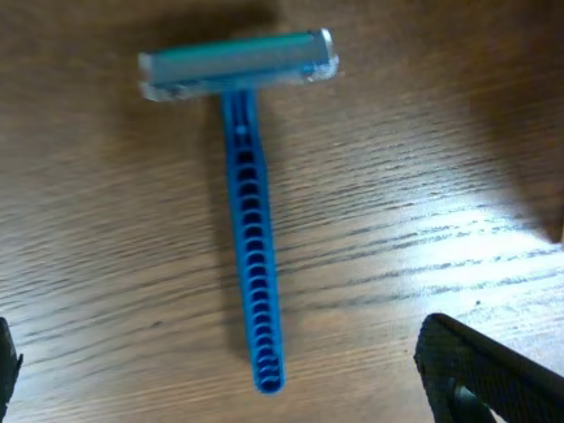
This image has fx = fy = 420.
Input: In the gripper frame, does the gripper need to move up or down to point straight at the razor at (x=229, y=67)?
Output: up
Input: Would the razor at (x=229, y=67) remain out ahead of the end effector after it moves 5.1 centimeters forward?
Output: no
